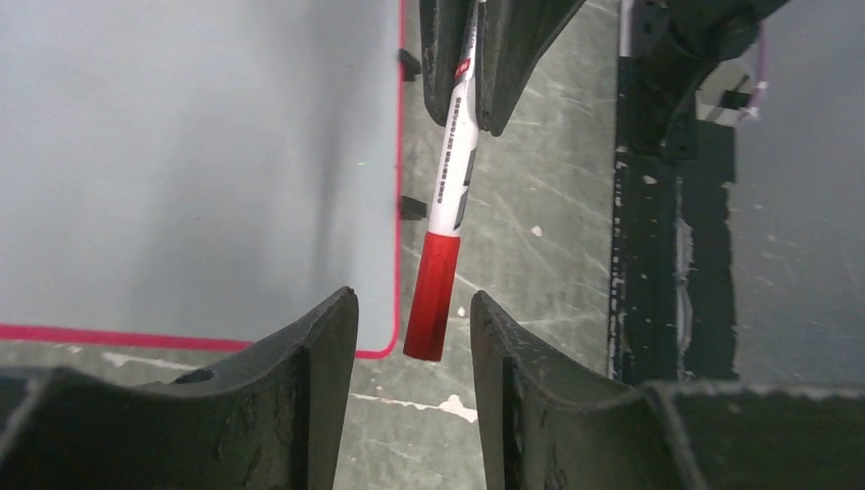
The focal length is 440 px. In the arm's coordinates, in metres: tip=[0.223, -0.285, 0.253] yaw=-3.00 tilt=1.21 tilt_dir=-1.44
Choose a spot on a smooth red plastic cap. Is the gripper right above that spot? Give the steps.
Smooth red plastic cap: pixel (437, 271)
Spot straight below the gripper: (413, 299)
Gap right in the picture ≈ 0.008 m
Gap up in the picture ≈ 0.004 m
Picture right, in the arm's axes = (cos(yaw), sin(yaw)) = (cos(-3.00), sin(-3.00)) = (-0.990, -0.141)
Picture up, in the arm's axes = (-sin(yaw), cos(yaw)) = (0.141, -0.990)
Move = gap right * picture right + gap up * picture up = 0.008 * (-0.990, -0.141) + 0.004 * (0.141, -0.990) = (-0.007, -0.005) m
Goal = tip + move = (0.223, -0.285) + (-0.007, -0.005) = (0.216, -0.290) m
Length of the move = sqrt((-0.007)^2 + (-0.005)^2) = 0.009 m
Lined up (within 0.02 m)? 0.009 < 0.02, so yes
